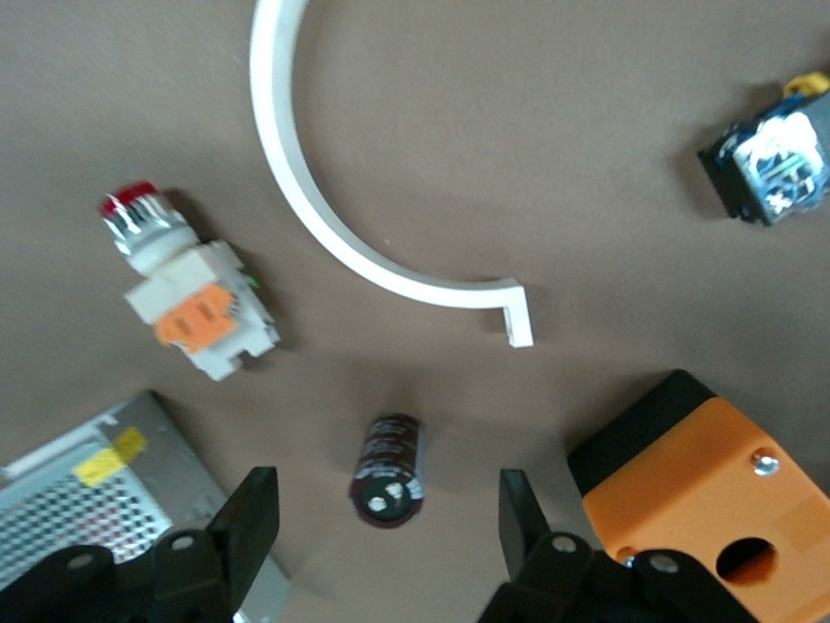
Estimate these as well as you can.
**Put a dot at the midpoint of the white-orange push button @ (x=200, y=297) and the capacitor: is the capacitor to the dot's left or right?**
Right.

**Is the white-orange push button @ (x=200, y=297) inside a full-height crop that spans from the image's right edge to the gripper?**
No.

